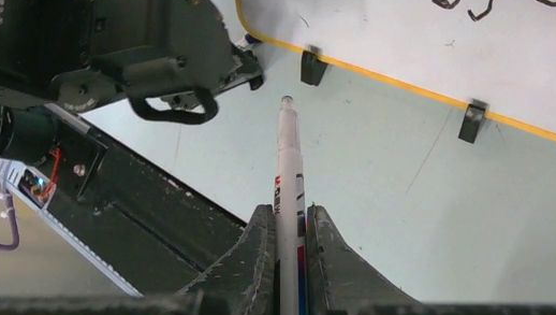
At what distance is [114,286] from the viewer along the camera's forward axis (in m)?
0.511

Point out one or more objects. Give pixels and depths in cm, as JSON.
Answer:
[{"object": "white marker", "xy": [288, 168], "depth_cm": 15.2}]

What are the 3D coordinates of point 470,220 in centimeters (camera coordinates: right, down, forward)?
(15.4, 5.1, 36.2)

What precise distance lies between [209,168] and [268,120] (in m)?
0.081

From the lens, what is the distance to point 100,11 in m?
0.250

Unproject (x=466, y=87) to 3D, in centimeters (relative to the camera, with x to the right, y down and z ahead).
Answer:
(14.4, -5.3, 34.5)

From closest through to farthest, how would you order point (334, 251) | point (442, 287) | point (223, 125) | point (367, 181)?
point (334, 251)
point (442, 287)
point (367, 181)
point (223, 125)

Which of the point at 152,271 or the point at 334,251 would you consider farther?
the point at 152,271

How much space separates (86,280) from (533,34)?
50.3cm

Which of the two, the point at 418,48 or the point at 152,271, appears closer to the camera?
the point at 418,48

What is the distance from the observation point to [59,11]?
0.835ft

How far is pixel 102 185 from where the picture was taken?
1.771 ft

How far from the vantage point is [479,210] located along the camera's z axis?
1.182 feet

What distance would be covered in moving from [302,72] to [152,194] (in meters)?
0.214

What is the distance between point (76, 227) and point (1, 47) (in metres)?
0.363

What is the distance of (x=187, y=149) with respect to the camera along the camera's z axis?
0.499 meters

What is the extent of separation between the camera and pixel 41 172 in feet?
1.922

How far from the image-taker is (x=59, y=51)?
0.254 m
